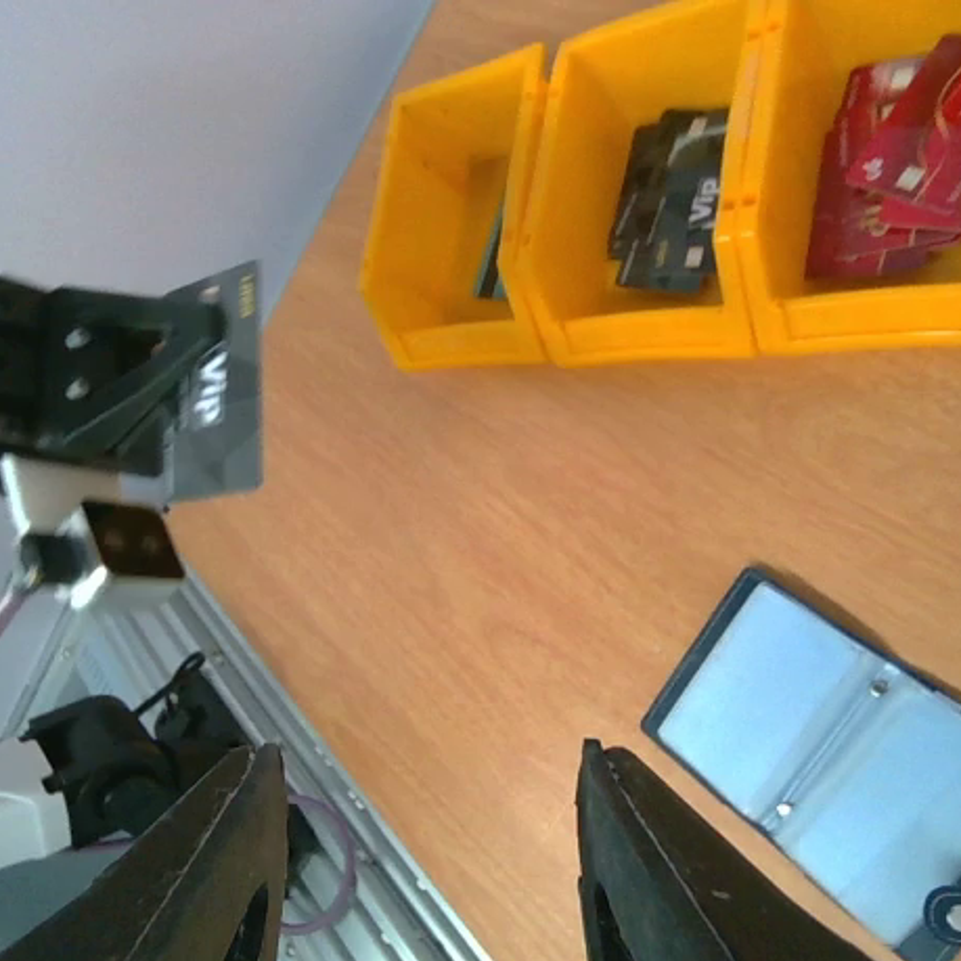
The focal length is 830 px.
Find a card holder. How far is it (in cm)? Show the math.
Position in the image: (913, 807)
Opposite edges: (809, 874), (937, 685)
Span in pixels = sqrt((937 - 809)^2 + (874 - 685)^2) = 228 px
True span ≈ 10.2 cm
Depth = focal length * true span / span in pixels = 830 * 10.2 / 228 = 37.1 cm
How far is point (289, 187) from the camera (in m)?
0.75
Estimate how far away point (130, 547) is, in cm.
33.4
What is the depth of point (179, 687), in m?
0.67
